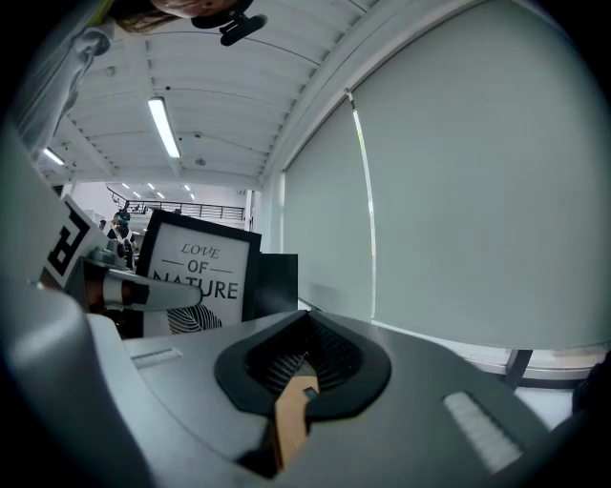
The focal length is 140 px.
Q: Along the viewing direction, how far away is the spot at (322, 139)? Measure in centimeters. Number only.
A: 162.7
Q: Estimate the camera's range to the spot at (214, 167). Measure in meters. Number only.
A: 3.085
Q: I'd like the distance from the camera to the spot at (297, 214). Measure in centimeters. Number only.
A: 214.7
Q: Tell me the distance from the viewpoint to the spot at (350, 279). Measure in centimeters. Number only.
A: 110.8
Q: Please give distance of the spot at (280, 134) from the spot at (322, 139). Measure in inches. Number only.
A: 41.3
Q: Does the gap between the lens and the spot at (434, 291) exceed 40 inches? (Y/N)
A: N.
